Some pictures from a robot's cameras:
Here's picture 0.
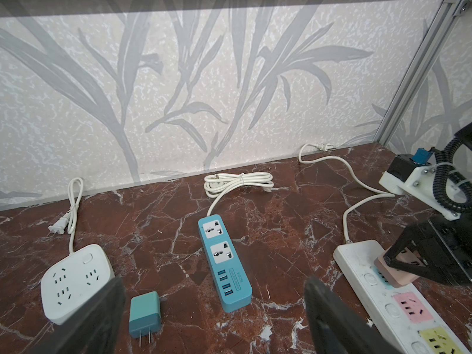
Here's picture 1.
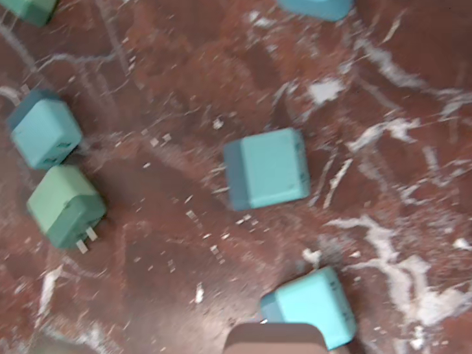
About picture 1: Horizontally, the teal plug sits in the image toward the left.
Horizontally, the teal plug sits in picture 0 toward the left.
